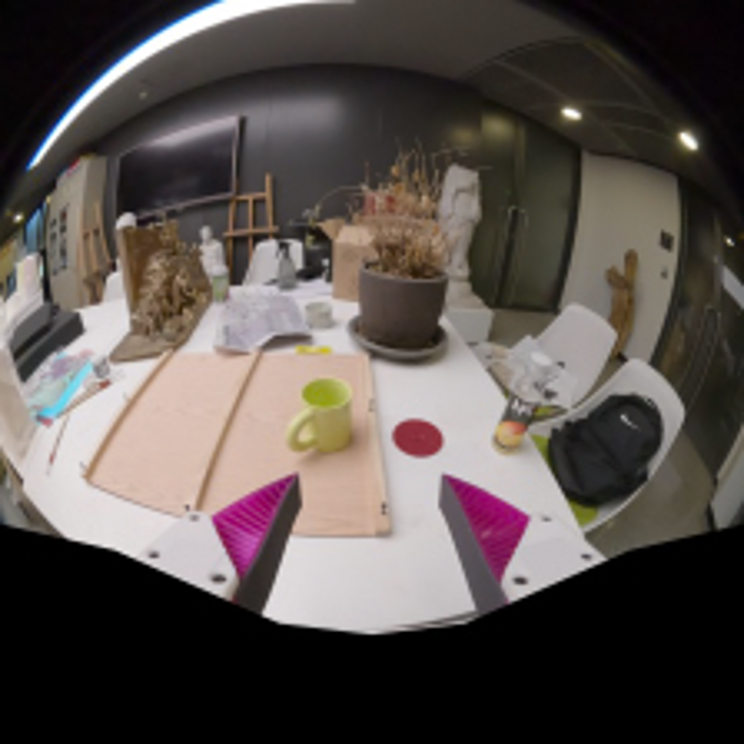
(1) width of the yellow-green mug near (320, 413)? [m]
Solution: 0.07
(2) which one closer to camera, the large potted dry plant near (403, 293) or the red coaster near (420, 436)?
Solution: red coaster
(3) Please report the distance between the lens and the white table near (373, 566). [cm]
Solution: 30
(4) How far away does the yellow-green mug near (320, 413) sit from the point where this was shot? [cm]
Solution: 40
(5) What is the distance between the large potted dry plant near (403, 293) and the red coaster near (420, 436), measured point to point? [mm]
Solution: 315
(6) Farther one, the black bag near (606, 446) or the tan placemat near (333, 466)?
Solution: black bag
